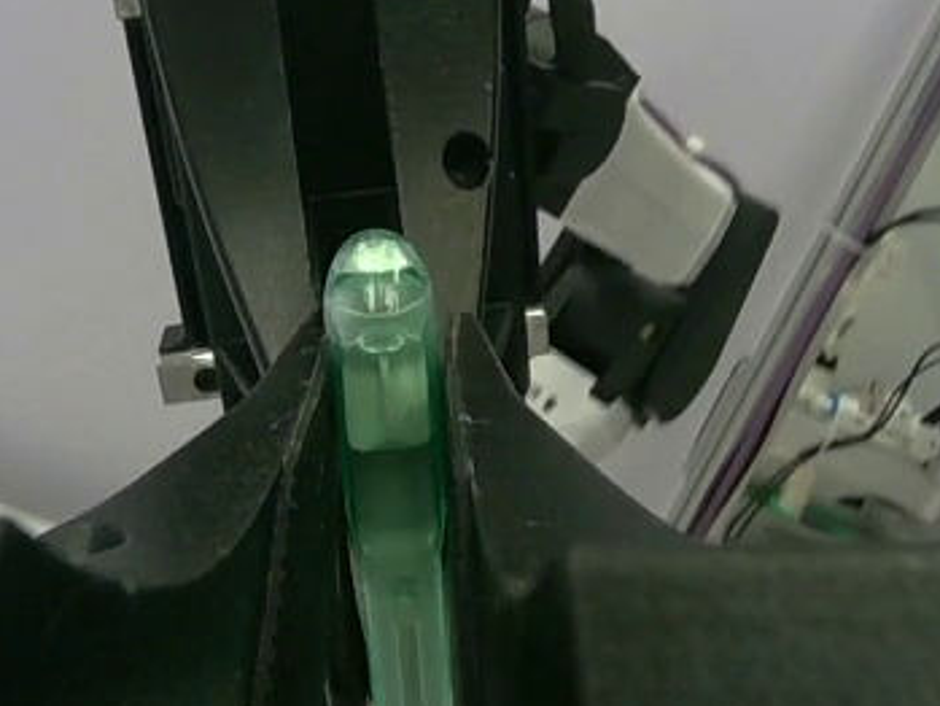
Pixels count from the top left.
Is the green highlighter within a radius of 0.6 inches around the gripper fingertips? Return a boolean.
False
